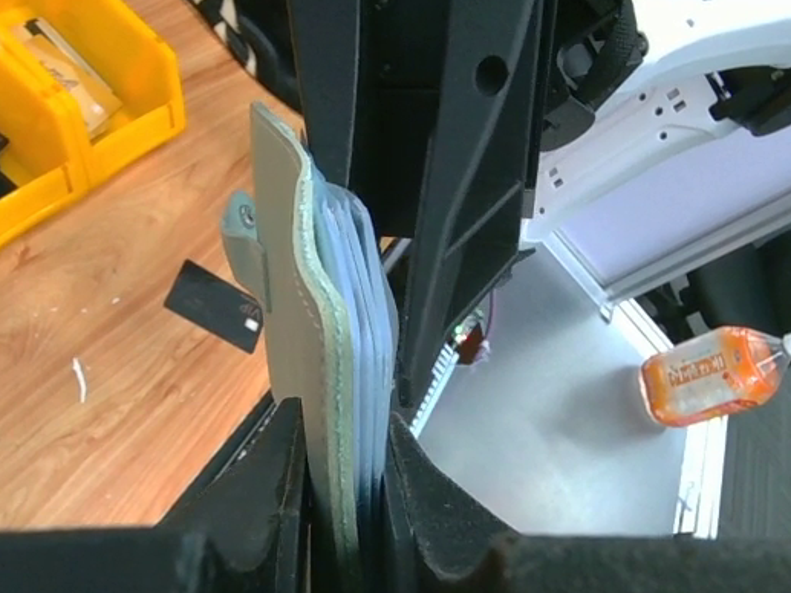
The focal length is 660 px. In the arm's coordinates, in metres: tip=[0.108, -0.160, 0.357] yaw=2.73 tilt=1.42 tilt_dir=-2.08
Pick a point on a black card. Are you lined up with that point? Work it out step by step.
Black card: at (204, 298)
Where the gripper would land if it went straight down: (34, 590)
Gap right in the image ~ 0.077 m
Gap up in the image ~ 0.241 m
Image right, in the arm's axes = (cos(yaw), sin(yaw)) = (cos(2.73), sin(2.73)) = (-0.916, 0.400)
Image up, in the arm's axes = (-sin(yaw), cos(yaw)) = (-0.400, -0.916)
Move = gap right * image right + gap up * image up = 0.077 * (-0.916, 0.400) + 0.241 * (-0.400, -0.916) = (-0.167, -0.190) m
Target = tip + move = (0.108, -0.160) + (-0.167, -0.190) = (-0.059, -0.350) m
Distance to move = sqrt((-0.167)**2 + (-0.190)**2) = 0.253 m
Lined up (within 0.02 m)? 0.253 >= 0.02, so no
